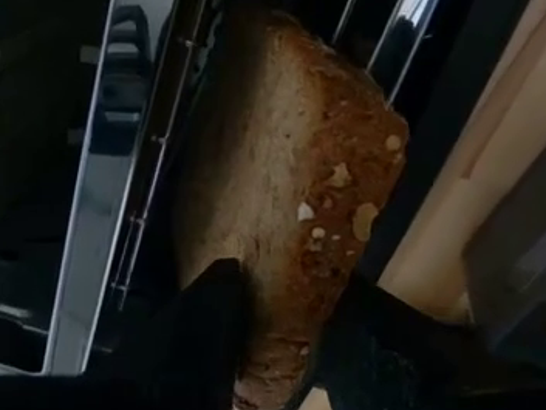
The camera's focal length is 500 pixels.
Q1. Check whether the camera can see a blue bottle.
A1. no

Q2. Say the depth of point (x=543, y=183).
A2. 284 millimeters

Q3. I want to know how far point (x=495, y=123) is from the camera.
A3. 274 millimeters

